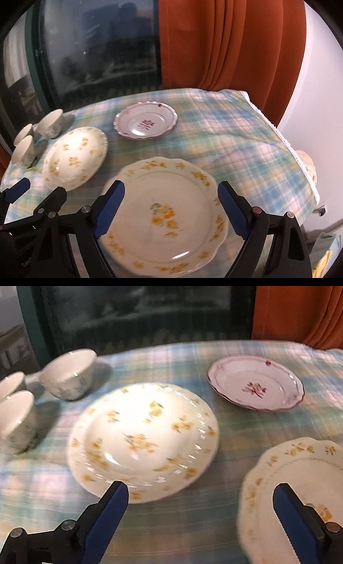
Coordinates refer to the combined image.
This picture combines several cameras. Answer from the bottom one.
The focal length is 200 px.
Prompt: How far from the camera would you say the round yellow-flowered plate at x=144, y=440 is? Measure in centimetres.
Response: Approximately 28.8 centimetres.

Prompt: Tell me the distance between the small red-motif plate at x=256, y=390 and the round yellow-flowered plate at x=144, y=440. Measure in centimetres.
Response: Straight line: 21.8 centimetres.

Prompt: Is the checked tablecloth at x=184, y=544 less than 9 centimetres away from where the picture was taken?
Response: no

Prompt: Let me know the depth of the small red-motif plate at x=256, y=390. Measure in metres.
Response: It's 0.348 metres away.

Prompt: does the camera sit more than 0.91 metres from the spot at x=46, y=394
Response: no

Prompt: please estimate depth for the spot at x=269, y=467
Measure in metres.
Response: The depth is 0.213 metres.

